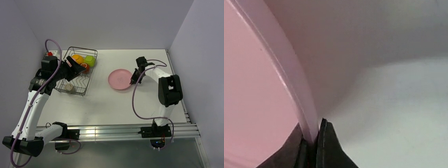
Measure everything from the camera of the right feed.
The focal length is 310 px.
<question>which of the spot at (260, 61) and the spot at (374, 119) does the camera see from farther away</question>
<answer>The spot at (374, 119)</answer>
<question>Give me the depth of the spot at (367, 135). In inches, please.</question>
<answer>7.6 in</answer>
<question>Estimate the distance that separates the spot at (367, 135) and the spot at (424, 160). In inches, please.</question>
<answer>1.5 in</answer>
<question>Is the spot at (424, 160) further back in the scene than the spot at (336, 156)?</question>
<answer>Yes</answer>
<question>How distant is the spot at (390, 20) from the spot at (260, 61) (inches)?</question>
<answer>2.4 in</answer>
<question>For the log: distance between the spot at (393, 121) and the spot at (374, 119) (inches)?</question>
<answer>0.4 in</answer>
